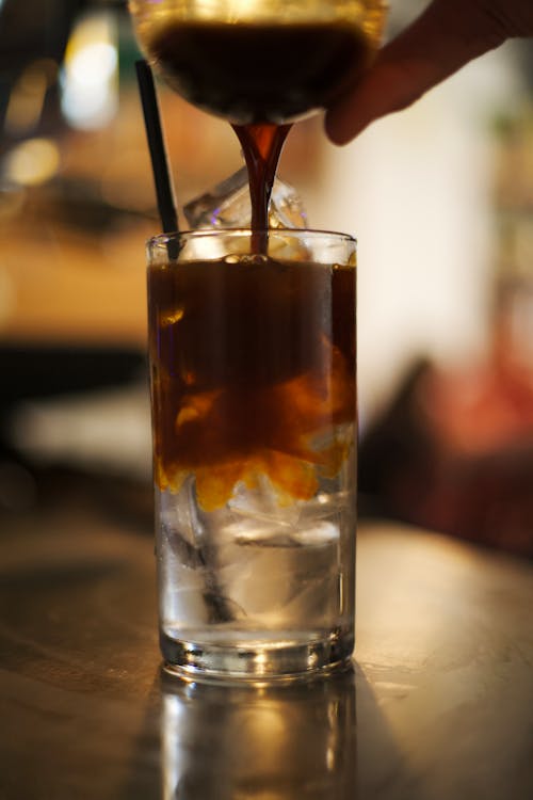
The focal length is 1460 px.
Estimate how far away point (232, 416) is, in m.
0.449
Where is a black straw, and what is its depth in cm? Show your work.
Pixel: (157, 147)
Edges: (142, 60), (170, 233)
Size in the image = sqrt((170 - 142)^2 + (233 - 60)^2) = 175 px
Actual size: about 6.0 cm
Depth = focal length * actual size / size in the image = 1460 * 6.0 / 175 = 50.1 cm
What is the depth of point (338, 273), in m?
0.461
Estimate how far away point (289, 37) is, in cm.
42.3
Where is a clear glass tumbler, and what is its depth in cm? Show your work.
Pixel: (254, 450)
Edges: (251, 233), (257, 677)
Size in the image = sqrt((257 - 251)^2 + (677 - 233)^2) = 444 px
Actual size: about 13.8 cm
Depth = focal length * actual size / size in the image = 1460 * 13.8 / 444 = 45.4 cm
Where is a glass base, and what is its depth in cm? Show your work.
Pixel: (256, 656)
Edges: (164, 660), (352, 652)
Size in the image = sqrt((352 - 164)^2 + (660 - 652)^2) = 188 px
Actual size: about 5.8 cm
Depth = focal length * actual size / size in the image = 1460 * 5.8 / 188 = 45.0 cm
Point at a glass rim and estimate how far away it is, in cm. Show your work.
Pixel: (244, 232)
Edges: (146, 242), (353, 236)
Size in the image = sqrt((353 - 146)^2 + (242 - 236)^2) = 207 px
Actual size: about 6.5 cm
Depth = focal length * actual size / size in the image = 1460 * 6.5 / 207 = 45.8 cm
